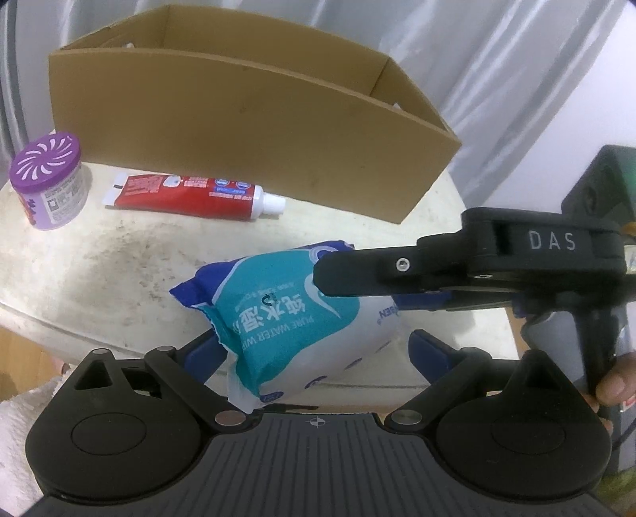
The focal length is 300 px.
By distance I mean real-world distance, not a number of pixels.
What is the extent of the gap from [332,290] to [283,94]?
0.497 ft

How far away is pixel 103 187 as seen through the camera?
7.75 inches

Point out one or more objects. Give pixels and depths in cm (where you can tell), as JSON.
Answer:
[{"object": "wipes pack", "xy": [294, 318]}, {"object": "cardboard box", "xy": [239, 139], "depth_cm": 20.7}, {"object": "toothpaste tube", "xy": [191, 195], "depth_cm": 20.2}]

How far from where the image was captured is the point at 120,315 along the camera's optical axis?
0.154 meters

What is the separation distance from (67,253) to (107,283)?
0.046 meters

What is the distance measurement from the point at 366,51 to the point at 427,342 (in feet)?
1.523

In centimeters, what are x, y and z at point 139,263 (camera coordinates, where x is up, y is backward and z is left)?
(0.2, -17.9, 12.6)

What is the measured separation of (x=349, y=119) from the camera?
0.209m

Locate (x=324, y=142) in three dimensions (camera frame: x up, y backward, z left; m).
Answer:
(0.100, -0.224, -0.004)

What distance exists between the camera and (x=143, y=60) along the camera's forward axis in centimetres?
13.1

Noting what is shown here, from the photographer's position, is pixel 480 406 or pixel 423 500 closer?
pixel 423 500

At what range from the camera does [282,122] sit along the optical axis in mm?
201

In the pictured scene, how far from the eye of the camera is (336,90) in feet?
0.608

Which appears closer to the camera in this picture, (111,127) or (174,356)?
(174,356)

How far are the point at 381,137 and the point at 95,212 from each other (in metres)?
0.244

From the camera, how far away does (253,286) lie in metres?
0.126

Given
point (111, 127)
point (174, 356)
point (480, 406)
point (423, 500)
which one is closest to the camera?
point (423, 500)

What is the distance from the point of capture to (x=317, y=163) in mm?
243
